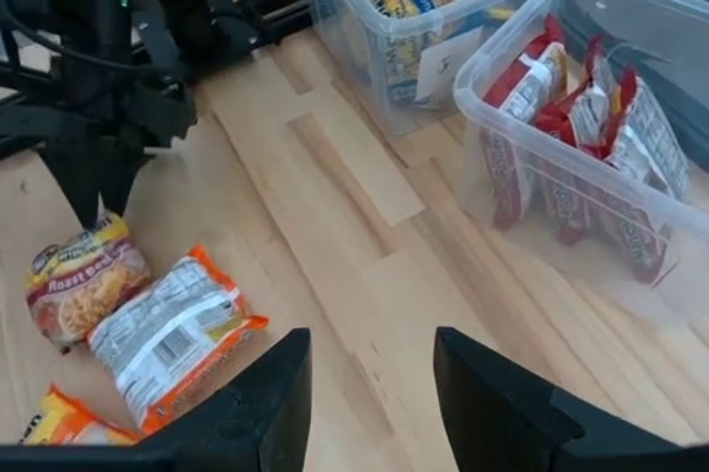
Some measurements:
- how far left-right is the orange-yellow packet at [64, 423] relative to the hand
Use cm.
= 21.7 to the left
- The dark red Maruchan packet at [529, 84] is the target. How far do I shift sideways and vertically to align? Use cm.
= 14.0 to the right; 5.9 up
- Estimate how much forward motion is left before the fingertips draw level with the dark red Maruchan packet at [529, 84]. Use cm. Number only.
= 29.6
- Camera distance of the orange-yellow packet at [64, 423]? Use cm. Number only.
= 35.8
